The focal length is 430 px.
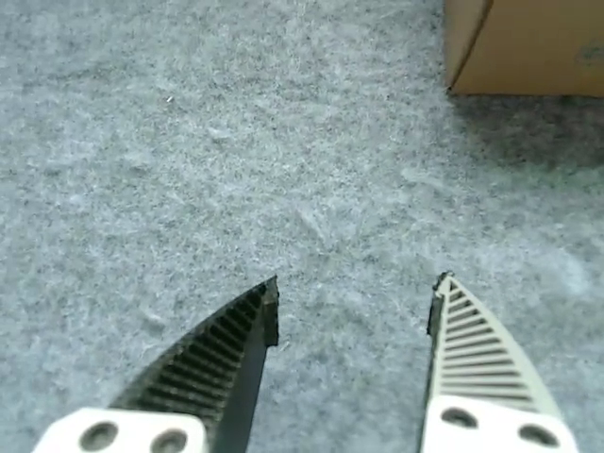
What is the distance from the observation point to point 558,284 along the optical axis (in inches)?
5.38

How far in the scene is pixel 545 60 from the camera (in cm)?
13.5

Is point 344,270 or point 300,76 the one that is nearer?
point 344,270

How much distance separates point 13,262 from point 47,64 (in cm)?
8.4

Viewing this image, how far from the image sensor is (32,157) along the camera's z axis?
167 millimetres

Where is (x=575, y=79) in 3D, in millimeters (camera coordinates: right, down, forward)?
(92, -50, 143)

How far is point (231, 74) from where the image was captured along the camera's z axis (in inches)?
6.65

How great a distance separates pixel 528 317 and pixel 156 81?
0.526ft

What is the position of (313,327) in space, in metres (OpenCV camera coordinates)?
(0.004, 0.033, 0.140)

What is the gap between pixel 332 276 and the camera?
0.144 meters

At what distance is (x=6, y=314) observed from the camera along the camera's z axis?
151mm

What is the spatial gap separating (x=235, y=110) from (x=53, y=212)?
7.8 centimetres

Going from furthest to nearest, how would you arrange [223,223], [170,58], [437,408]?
1. [170,58]
2. [223,223]
3. [437,408]

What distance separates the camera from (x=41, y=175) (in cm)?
16.5

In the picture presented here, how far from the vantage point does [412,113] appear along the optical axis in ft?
0.516

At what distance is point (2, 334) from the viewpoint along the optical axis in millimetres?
149

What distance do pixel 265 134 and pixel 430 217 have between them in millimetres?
67

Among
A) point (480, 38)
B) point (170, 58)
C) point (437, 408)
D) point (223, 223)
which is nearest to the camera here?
point (437, 408)

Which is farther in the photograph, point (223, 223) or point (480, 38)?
point (223, 223)

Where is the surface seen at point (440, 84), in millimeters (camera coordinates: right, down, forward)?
(52, -53, 159)

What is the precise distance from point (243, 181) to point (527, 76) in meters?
0.104

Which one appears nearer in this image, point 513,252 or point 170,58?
point 513,252

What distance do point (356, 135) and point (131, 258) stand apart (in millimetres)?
92
